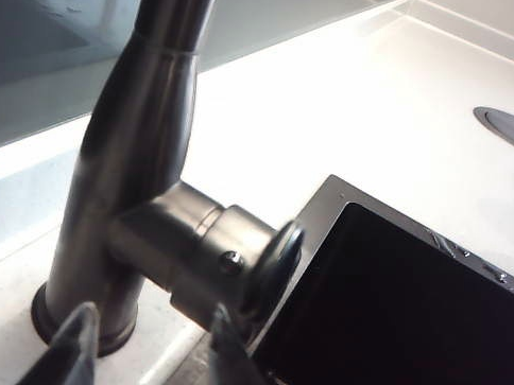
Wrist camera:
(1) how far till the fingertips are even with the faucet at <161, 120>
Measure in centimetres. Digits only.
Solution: 8.2
